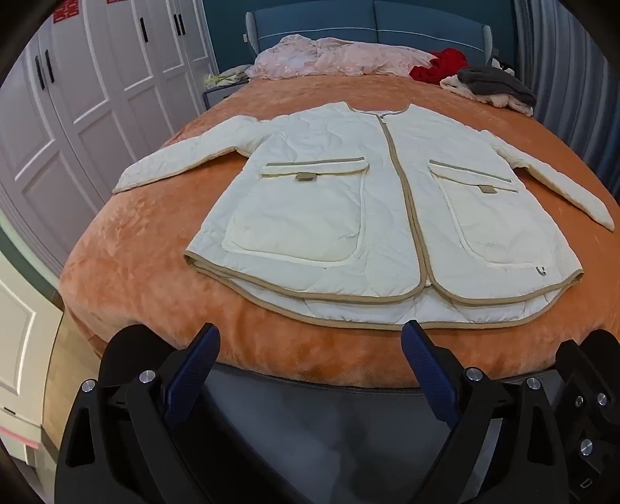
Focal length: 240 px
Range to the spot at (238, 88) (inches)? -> approximately 55.6 inches
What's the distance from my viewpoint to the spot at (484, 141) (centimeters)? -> approximately 36.7 centimeters
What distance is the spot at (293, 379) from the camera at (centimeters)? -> approximately 21.3 centimeters
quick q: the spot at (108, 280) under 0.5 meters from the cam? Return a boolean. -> true
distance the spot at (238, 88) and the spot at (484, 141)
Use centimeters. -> approximately 174.1 centimeters
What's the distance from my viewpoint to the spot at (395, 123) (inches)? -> approximately 17.8 inches
